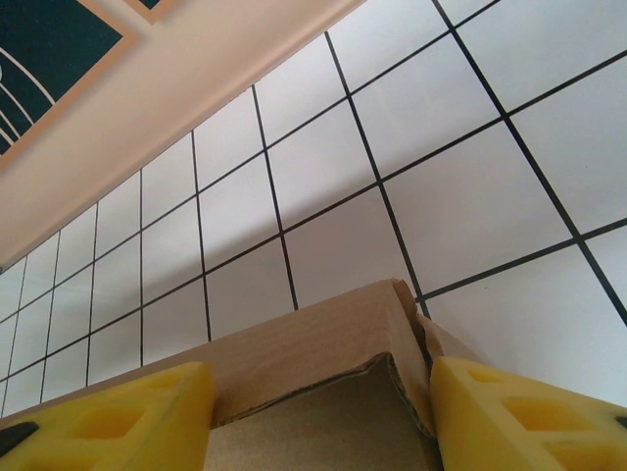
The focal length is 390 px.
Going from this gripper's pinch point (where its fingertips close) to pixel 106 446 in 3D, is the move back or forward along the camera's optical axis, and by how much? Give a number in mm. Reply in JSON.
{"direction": "back", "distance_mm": 34}

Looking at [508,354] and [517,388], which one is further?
[508,354]

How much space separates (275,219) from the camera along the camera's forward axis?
0.359 meters

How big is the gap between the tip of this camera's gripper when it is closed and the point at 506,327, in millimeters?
181

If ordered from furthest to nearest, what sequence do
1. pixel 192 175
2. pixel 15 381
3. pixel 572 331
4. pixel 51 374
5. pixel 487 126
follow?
pixel 15 381
pixel 51 374
pixel 192 175
pixel 487 126
pixel 572 331

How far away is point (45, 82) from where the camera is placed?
430 mm

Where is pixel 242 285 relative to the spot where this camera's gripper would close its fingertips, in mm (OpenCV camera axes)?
(-67, 8, 265)

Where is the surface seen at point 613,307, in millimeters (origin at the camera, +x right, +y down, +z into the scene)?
(162, 37, 207)

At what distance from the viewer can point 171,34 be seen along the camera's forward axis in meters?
0.408

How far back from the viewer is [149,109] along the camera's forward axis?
0.483 m

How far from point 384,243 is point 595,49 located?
188 millimetres

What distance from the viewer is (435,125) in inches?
11.76

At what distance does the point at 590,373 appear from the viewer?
0.668 feet

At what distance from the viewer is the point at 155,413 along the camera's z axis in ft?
0.223

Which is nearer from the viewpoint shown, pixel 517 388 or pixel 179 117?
pixel 517 388

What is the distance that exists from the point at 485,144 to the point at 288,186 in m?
0.172

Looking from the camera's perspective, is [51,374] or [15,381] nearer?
[51,374]

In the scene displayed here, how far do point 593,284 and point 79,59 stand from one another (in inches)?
19.87

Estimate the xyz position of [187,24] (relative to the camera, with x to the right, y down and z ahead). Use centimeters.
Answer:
(-13.1, -22.5, 40.1)

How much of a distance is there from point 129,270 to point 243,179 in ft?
0.622

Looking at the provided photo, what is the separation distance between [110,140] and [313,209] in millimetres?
342

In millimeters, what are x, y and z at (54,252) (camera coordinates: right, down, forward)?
(-399, 20, 591)

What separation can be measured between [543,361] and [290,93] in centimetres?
32.7

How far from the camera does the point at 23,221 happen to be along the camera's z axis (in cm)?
62.3

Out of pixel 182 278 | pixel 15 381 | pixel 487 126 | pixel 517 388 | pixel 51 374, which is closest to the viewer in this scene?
pixel 517 388

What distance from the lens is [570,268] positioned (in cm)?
22.3

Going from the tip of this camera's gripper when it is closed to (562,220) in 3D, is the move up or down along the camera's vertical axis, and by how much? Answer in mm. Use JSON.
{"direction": "up", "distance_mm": 46}
